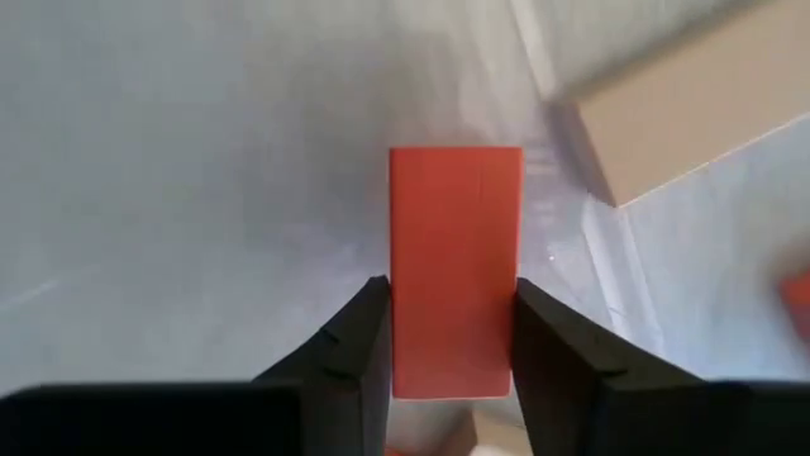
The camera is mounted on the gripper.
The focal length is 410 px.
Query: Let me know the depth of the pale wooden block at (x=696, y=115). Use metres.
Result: Maybe 0.114 metres.
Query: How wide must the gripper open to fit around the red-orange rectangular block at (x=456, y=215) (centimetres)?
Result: I'd say 2.7 centimetres.
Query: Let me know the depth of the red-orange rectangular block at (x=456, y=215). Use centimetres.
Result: Roughly 8.6 centimetres from the viewpoint.
